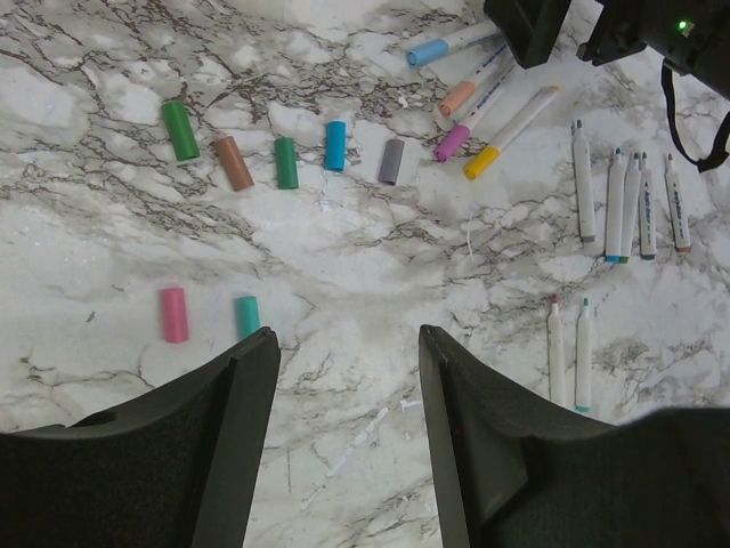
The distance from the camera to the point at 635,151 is 457mm.
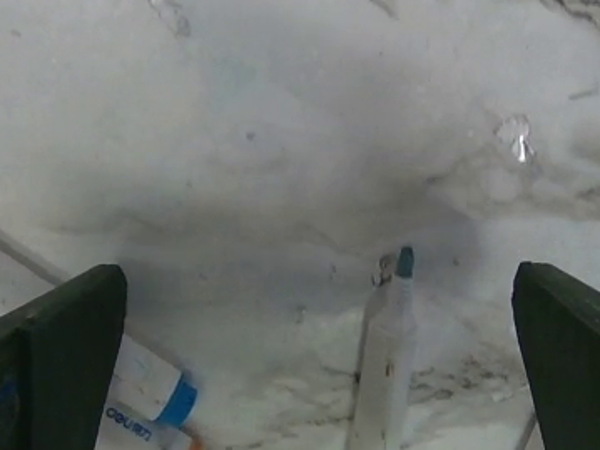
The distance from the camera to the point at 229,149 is 151mm.
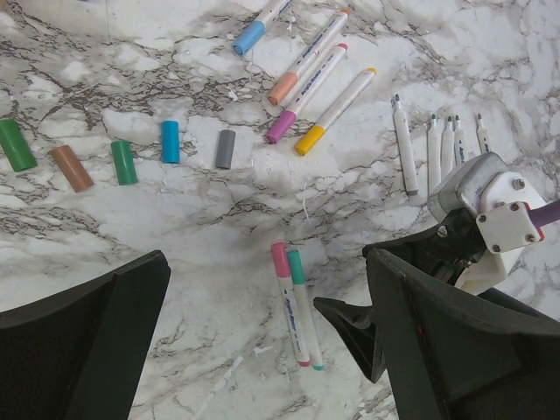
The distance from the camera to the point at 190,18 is 261mm.
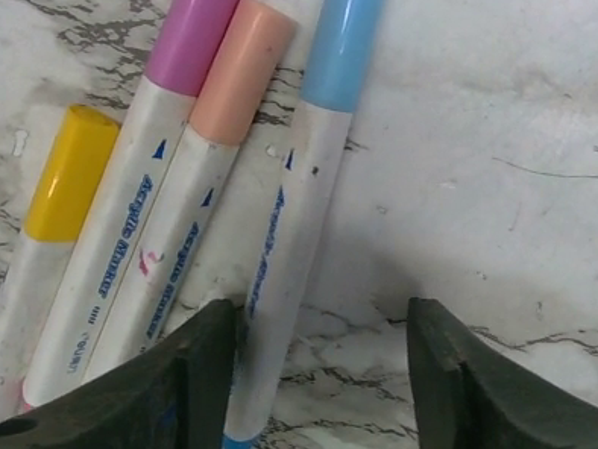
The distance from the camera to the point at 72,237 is 145mm.
